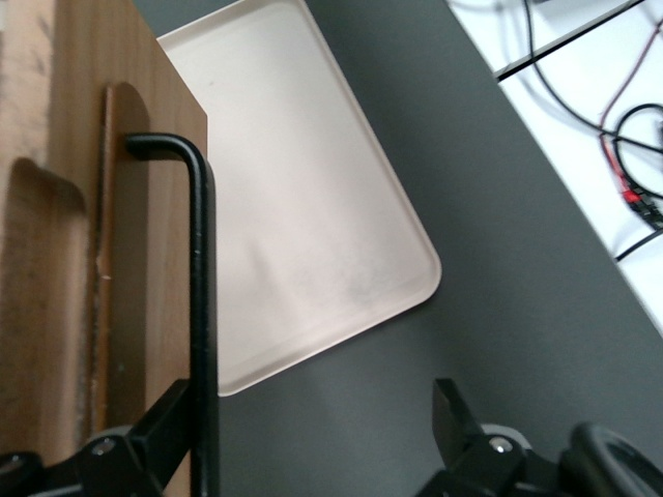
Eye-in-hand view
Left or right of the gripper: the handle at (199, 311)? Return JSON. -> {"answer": "left"}
